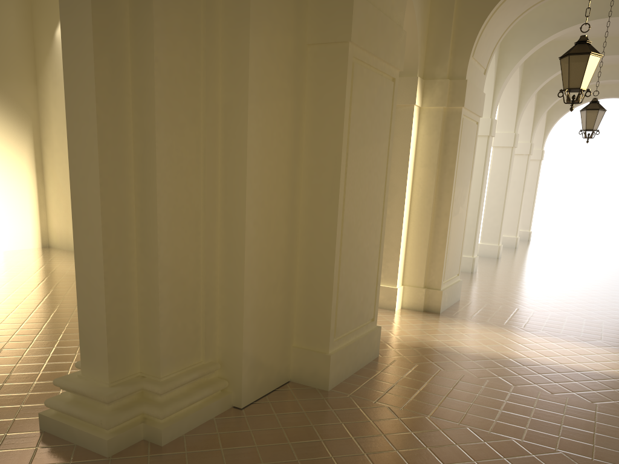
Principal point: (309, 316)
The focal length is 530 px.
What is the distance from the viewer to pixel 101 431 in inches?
174

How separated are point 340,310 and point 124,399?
2.50 meters

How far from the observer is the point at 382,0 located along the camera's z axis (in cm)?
554

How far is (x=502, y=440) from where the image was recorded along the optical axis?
4.98 metres

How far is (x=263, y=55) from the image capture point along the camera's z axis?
468cm

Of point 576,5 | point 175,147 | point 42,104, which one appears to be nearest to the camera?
point 175,147

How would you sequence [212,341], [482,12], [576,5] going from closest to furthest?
1. [212,341]
2. [482,12]
3. [576,5]

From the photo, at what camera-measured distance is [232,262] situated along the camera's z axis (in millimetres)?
5026

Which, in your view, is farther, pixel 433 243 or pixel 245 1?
pixel 433 243

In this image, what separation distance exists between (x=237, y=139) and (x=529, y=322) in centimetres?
675

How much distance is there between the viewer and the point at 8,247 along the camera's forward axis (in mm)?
13951

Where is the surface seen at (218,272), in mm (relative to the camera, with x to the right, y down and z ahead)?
(-880, -422, 5123)

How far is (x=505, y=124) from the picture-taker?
55.2 ft

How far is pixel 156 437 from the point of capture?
456 cm

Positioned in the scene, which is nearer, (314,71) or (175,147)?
(175,147)

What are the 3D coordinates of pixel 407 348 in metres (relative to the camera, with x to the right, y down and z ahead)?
(1.40, 0.47, 7.57)

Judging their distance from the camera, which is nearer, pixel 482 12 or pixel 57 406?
pixel 57 406

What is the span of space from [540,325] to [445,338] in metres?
2.22

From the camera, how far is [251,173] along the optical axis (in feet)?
15.8

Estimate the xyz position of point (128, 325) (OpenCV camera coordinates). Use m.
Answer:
(-1.58, 0.08, 4.62)

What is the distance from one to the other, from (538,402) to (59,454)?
488 centimetres

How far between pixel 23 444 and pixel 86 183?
7.34 feet

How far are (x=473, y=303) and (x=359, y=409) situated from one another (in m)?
6.05
